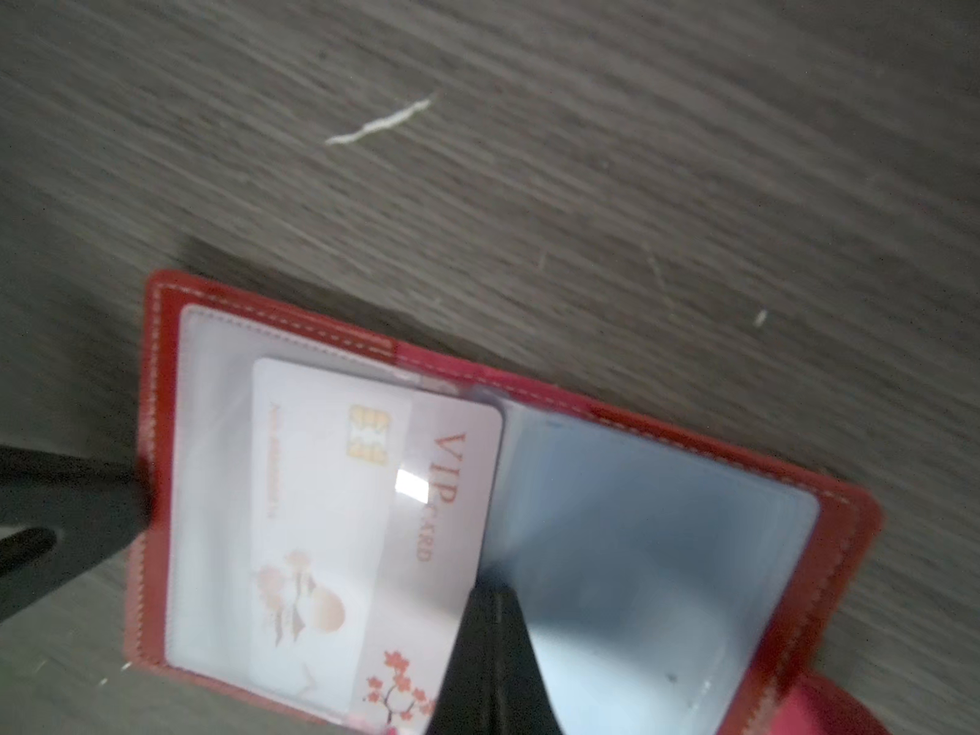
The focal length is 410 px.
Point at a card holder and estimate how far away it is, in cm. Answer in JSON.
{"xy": [678, 552], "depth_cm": 8.7}
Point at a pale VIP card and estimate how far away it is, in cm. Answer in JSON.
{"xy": [372, 457], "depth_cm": 9.1}
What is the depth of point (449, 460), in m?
0.09
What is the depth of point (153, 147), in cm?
8.9
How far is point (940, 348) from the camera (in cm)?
7.3
